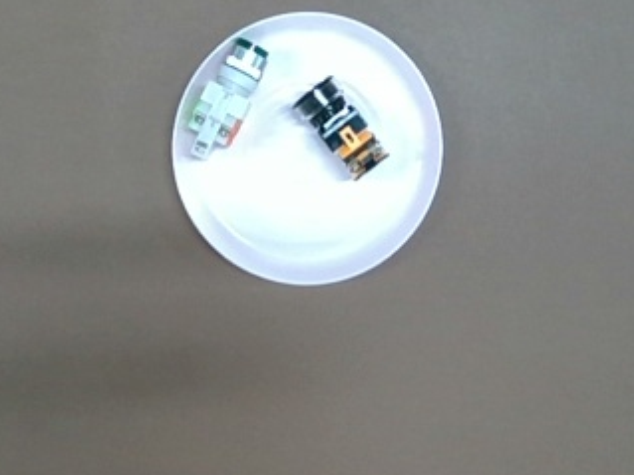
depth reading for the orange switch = 51.2cm
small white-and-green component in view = Yes
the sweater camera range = Sweater not visible
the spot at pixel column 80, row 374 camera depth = 56.2cm
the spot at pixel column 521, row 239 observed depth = 56.3cm
